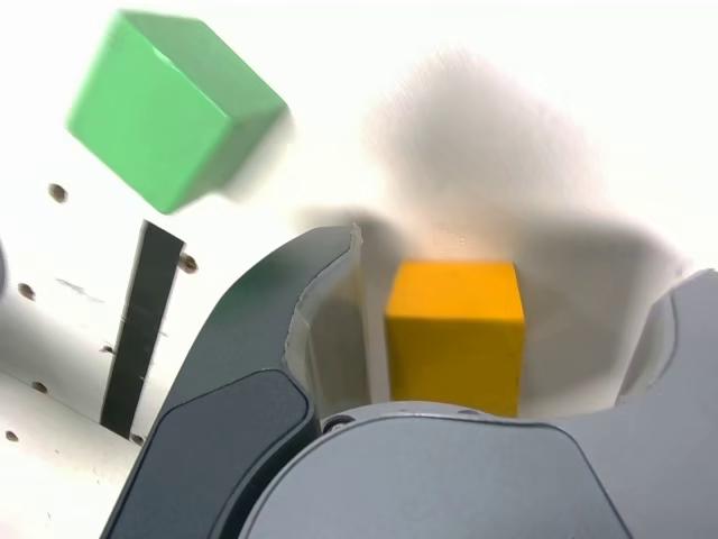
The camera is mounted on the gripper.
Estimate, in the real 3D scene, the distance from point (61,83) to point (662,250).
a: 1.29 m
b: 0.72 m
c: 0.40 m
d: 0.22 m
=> d: 0.22 m
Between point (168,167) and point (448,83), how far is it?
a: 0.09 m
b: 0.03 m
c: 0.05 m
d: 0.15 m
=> a: 0.09 m
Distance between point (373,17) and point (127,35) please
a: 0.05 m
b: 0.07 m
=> b: 0.07 m
